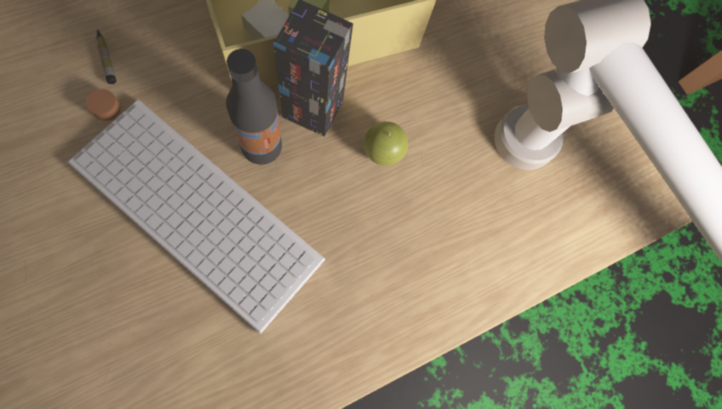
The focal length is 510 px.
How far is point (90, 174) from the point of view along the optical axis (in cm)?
70.4

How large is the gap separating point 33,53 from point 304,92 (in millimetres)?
431

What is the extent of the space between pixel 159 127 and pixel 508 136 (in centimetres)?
50.6

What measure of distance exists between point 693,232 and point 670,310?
24.6 centimetres

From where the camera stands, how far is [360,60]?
2.627 ft

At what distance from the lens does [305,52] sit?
0.579 meters

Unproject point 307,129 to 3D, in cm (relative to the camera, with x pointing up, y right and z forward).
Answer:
(11.2, -8.0, 76.7)

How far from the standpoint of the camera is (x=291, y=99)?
694mm

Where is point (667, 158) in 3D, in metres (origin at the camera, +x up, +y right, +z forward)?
(0.052, 0.351, 0.587)

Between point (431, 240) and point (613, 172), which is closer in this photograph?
point (431, 240)

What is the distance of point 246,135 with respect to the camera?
2.111 feet

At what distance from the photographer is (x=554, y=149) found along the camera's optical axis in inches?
29.86

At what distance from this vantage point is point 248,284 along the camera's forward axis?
26.82 inches

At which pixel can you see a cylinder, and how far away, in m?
(103, 105), 0.724 m

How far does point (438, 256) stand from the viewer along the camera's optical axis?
0.734m

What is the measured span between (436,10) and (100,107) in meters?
0.541

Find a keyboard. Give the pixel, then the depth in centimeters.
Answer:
(198,214), 70.0 centimeters

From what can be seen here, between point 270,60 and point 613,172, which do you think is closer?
point 270,60

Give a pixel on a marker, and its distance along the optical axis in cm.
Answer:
[106, 59], 75.2 cm

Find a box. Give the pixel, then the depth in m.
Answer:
(312,66), 0.588 m

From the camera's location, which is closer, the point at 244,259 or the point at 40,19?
the point at 244,259
